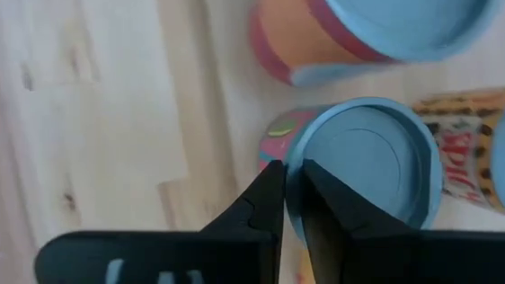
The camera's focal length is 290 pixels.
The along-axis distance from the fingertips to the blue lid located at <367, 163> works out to 0.8 cm.
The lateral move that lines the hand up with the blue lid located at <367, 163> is 3.1 cm right.
